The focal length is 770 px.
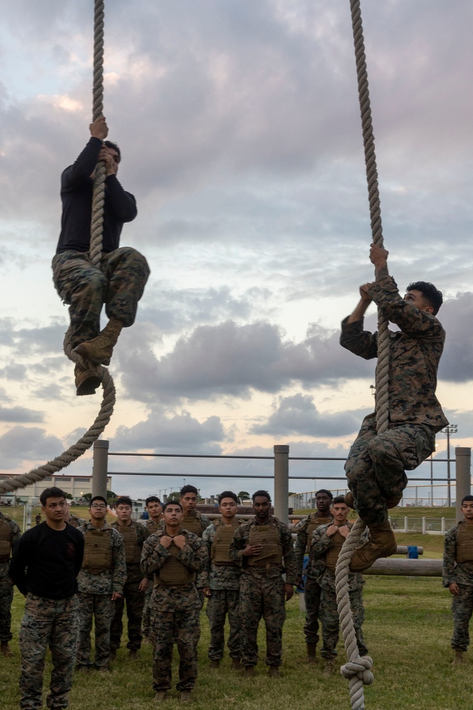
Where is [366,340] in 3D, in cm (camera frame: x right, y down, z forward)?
(76, -8, 449)

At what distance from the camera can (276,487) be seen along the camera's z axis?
11637 millimetres

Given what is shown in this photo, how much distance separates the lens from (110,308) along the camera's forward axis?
12.7 ft

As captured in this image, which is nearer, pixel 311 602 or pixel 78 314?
pixel 78 314

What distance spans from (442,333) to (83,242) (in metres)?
2.08

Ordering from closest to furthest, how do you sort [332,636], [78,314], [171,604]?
[78,314] < [171,604] < [332,636]

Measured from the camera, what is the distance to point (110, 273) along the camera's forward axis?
3.97m

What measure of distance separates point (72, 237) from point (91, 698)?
15.0ft

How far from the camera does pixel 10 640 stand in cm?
913

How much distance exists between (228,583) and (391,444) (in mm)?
5056

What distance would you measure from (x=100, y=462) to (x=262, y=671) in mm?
4042

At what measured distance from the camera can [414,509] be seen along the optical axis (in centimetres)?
3858

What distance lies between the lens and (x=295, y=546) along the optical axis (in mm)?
8936

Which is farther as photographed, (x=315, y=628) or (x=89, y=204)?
(x=315, y=628)

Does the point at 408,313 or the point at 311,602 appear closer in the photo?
the point at 408,313

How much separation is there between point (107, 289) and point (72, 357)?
0.43 meters

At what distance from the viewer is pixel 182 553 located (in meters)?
7.09

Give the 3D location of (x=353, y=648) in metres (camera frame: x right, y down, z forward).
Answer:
(0.64, 1.61, 4.17)

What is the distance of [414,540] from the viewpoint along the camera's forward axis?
28.7 m

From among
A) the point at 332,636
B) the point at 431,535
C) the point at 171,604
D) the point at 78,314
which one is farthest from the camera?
the point at 431,535

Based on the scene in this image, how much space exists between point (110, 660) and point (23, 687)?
256 centimetres

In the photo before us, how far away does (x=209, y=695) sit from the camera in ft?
23.1

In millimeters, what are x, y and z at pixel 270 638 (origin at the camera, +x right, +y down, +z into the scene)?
(356, 2983, 7957)
